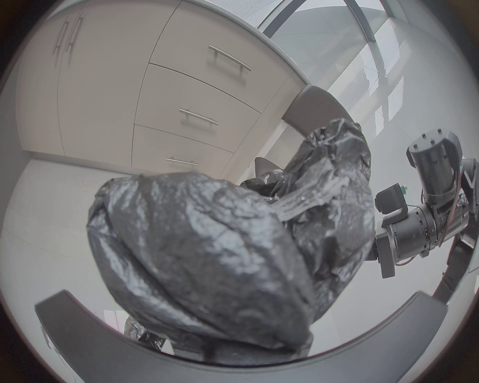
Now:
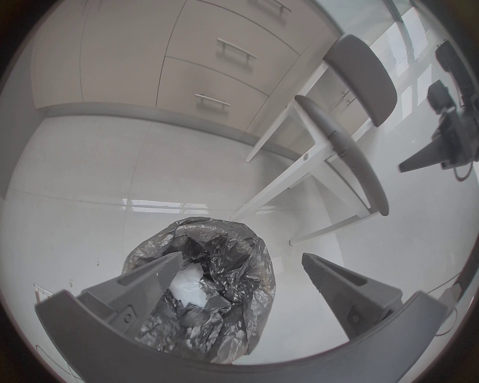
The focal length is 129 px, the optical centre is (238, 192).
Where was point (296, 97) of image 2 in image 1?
[256, 160]
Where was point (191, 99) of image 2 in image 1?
[163, 160]
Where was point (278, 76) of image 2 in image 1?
[242, 136]
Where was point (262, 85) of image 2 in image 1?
[227, 145]
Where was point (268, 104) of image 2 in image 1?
[234, 159]
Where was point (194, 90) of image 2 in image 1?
[164, 153]
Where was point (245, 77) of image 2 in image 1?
[210, 140]
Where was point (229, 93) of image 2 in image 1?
[197, 154]
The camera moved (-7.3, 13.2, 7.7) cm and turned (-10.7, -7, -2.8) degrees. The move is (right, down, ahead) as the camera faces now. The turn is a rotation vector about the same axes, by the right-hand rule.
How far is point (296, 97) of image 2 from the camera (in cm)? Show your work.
Match in image 1: (256, 160)
Lens distortion: too large to triangulate
Estimated depth ≈ 35.9 cm
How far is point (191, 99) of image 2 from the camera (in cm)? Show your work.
Match in image 1: (163, 160)
Lens distortion: too large to triangulate
Estimated depth ≈ 45.1 cm
